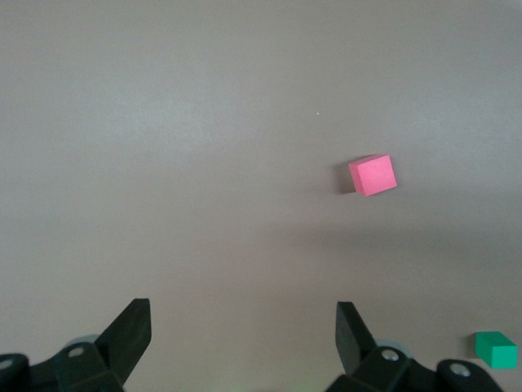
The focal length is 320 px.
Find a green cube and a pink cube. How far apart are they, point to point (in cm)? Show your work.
Green cube: at (496, 349), depth ≈ 62.7 cm
Pink cube: at (372, 175), depth ≈ 56.5 cm
Difference in the image plane ≈ 43.5 cm
Depth difference = 62.7 − 56.5 = 6.2 cm
Straight-line distance = √(difference in the image plane² + depth difference²) = √(43.5² + 6.2²) = 43.9 cm
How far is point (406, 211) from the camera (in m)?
0.64
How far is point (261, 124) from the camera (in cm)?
61.2
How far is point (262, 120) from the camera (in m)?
0.61
